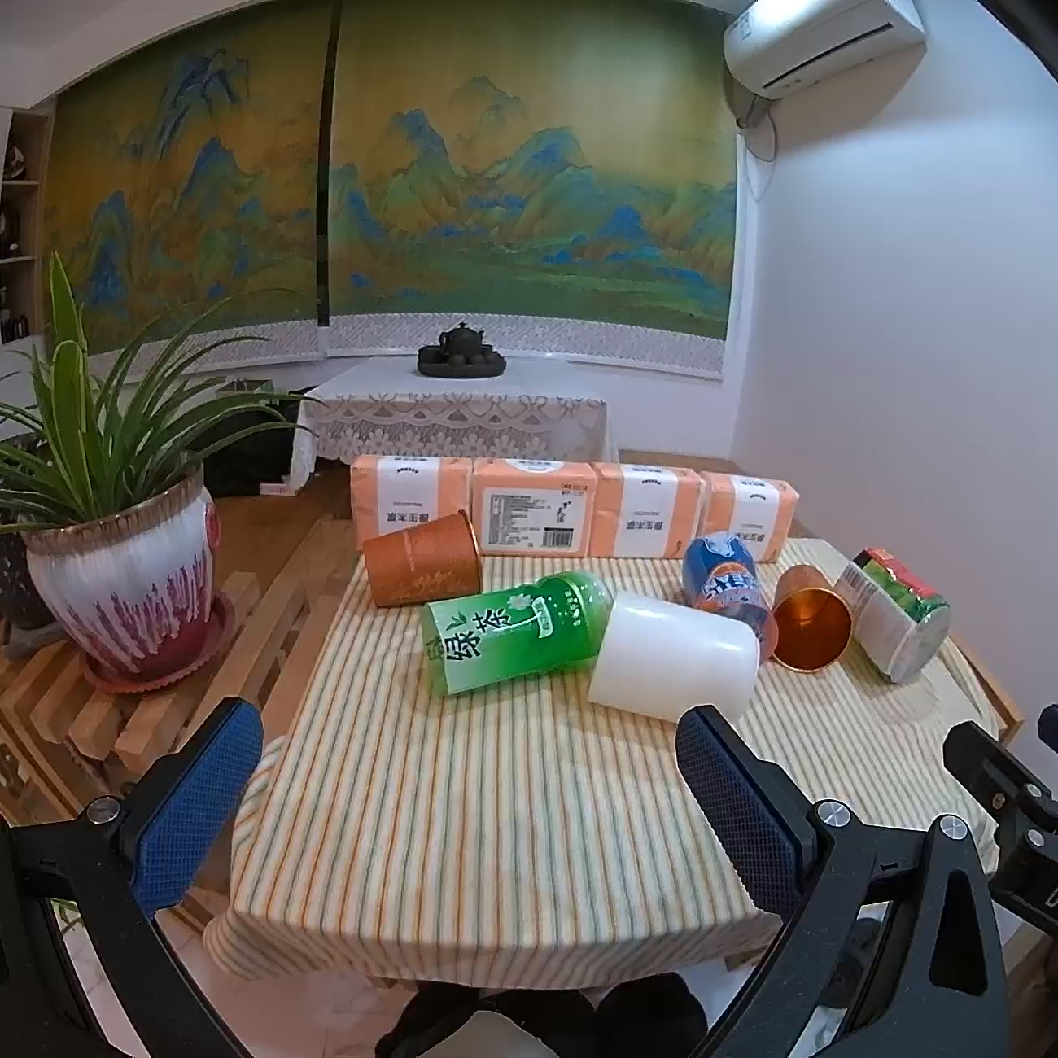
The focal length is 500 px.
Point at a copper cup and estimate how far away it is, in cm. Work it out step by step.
Pixel: (434, 560)
Edge pixels: (367, 572), (477, 550)
Span in pixels = √((477 − 367)² + (572 − 550)²) = 112 px
True span ≈ 8.4 cm
Depth = focal length × true span ÷ span in pixels = 500 × 8.4 ÷ 112 = 37.5 cm
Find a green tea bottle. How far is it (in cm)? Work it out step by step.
Pixel: (542, 626)
Edge pixels: (509, 588), (529, 674)
Span in pixels = √((529 − 509)² + (674 − 588)²) = 88 px
True span ≈ 5.5 cm
Depth = focal length × true span ÷ span in pixels = 500 × 5.5 ÷ 88 = 31.2 cm
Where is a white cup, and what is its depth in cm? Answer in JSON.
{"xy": [669, 659], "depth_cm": 26.5}
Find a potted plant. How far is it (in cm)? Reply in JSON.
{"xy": [117, 519], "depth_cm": 24.9}
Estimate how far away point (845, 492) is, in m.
1.101
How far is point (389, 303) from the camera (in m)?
1.586
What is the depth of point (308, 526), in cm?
119.1
